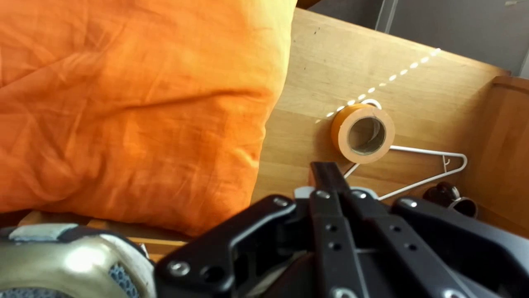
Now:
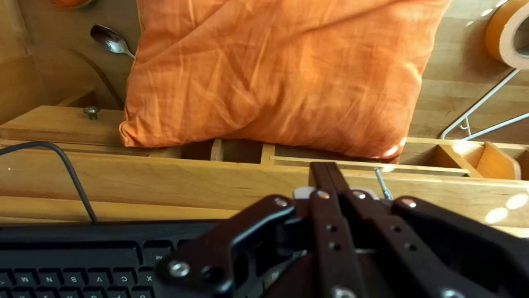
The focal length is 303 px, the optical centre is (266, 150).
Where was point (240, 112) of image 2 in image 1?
[52, 182]
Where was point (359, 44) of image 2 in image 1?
[189, 126]
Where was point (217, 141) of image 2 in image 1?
[32, 214]
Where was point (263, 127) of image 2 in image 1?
[85, 200]
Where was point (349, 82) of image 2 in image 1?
[180, 161]
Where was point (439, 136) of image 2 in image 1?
hidden
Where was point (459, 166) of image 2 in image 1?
hidden
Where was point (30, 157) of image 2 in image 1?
out of view
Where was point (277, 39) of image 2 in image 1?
[93, 111]
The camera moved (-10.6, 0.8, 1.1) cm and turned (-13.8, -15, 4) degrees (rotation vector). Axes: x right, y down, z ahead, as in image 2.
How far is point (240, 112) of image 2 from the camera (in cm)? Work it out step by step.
In image 1: (52, 182)
Lens distortion: small
Corrected for the turn = (52, 182) rotated by (13.8, 15, -4) degrees = (155, 119)
Shift in x = 155 - 240 = -85 px
Pixels from centre = 155 - 266 = -111 px
Depth = (focal length * move right - pixels from centre * move ahead) / shift = (303 * (-10.6) - (-111) * 1.1) / (-85) = (-3211.8 - (-122.1)) / (-85) = -3089.7 / (-85) = 36.3 cm
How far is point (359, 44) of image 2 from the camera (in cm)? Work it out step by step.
In image 1: (189, 126)
Lens distortion: small
Corrected for the turn = (189, 126) rotated by (13.8, 15, -4) degrees = (264, 54)
Shift in x = 264 - 359 = -95 px
Pixels from centre = 264 - 266 = -2 px
Depth = (focal length * move right - pixels from centre * move ahead) / shift = (303 * (-10.6) - (-2) * 1.1) / (-95) = (-3211.8 - (-2.2)) / (-95) = -3209.6 / (-95) = 33.8 cm
